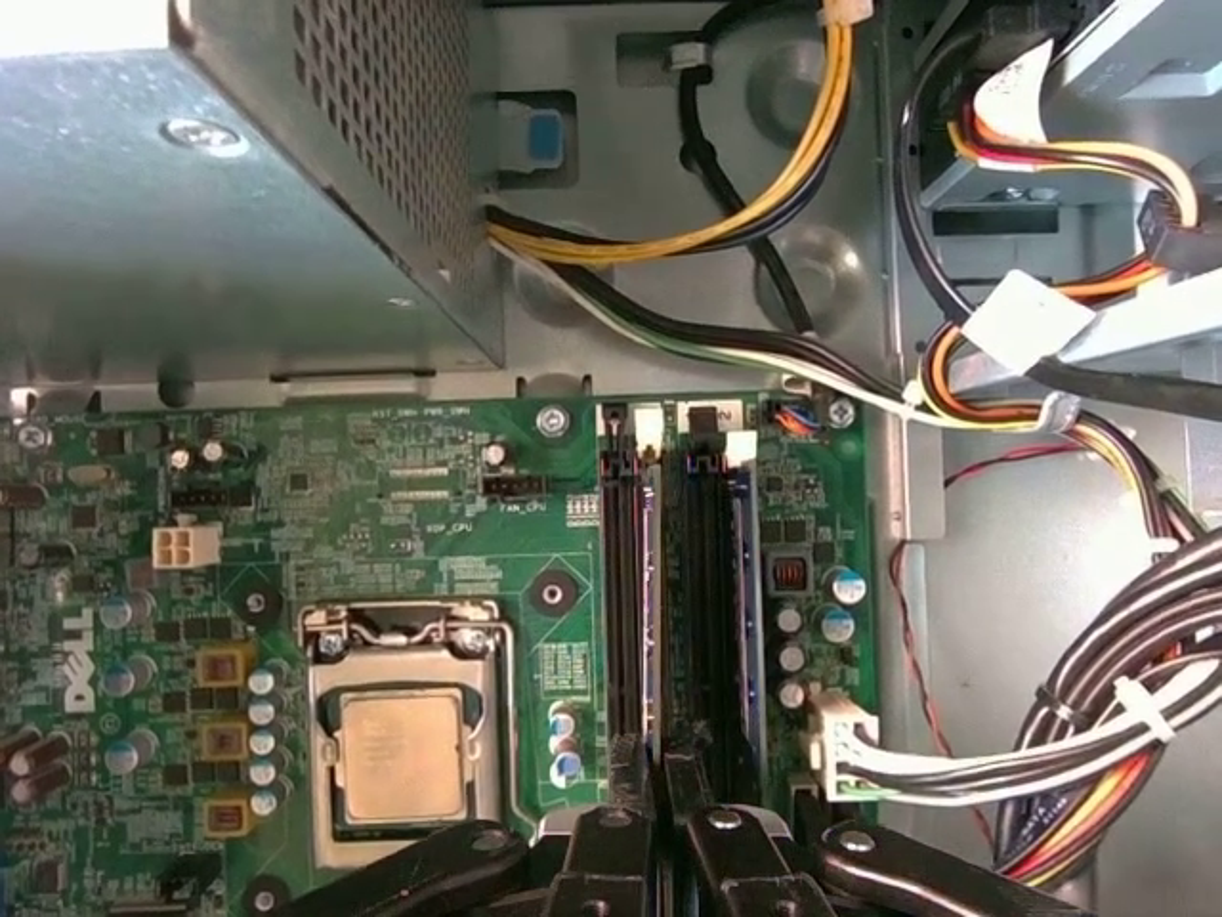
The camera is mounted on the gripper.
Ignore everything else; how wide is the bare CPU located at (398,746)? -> 0.031 meters
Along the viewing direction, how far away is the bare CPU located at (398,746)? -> 0.185 meters
